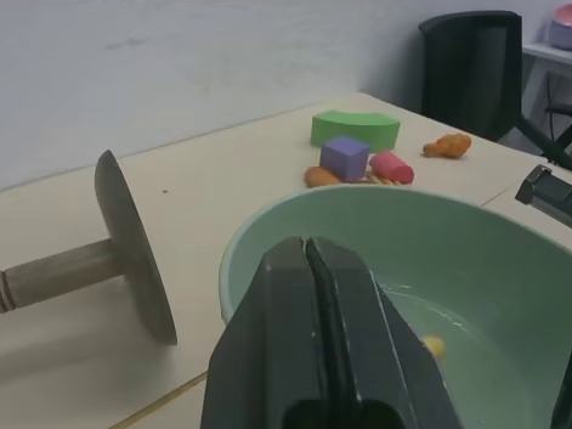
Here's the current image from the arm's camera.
Would the point at (x=530, y=267) be more than 11 cm from the camera in this shot? Write 1 for yes and 0 for no.
1
what depth is the point at (x=40, y=389) at
I need it in cm.
That's 29.3 cm.
Tell me how far it is between the point at (x=163, y=371) and the point at (x=510, y=162). I need it in cm.
It comes to 54.1 cm.
Is the point at (x=196, y=58) in front of the point at (x=213, y=389), as seen from the camera? Write 1 for yes and 0 for no.
0
What is the depth separation between the point at (x=163, y=371) and the point at (x=131, y=17), the farther of the two? I need it in cm.
Approximately 22.6 cm.
Along the viewing direction, how far away is the point at (x=510, y=162)? I need it in cm.
Close to 65.2 cm.
Could you work out the distance between the point at (x=196, y=58) and the point at (x=131, y=17)? I need it in cm.
~10.2 cm
